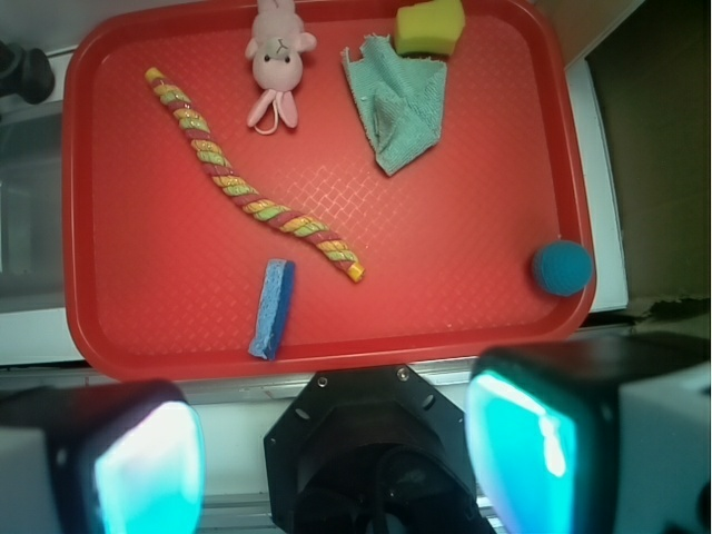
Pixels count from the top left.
Question: What depth does the camera see the point at (17,347) at?
Answer: 28.8 centimeters

Question: Tell me the distance from the viewpoint to the point at (306,207).
Answer: 29.8 centimeters

Question: is the camera less than 20 centimeters away from the point at (25,166)
(Y/N)
Answer: N

Question: Compute the depth of the point at (302,367) in camera coordinates.
Answer: 27.5 centimeters

Question: Work out how far the point at (486,92) is from the camera's viewpoint.
Answer: 30.8 centimeters

Question: From the camera's point of view, is the point at (458,387) more than 10 centimeters away? (Y/N)
Answer: Y

Question: What's the depth to the point at (201,303)?
Answer: 29.1 centimeters

Question: Now find how far the point at (201,303) is from the point at (17,347).
Answer: 16.9 centimeters

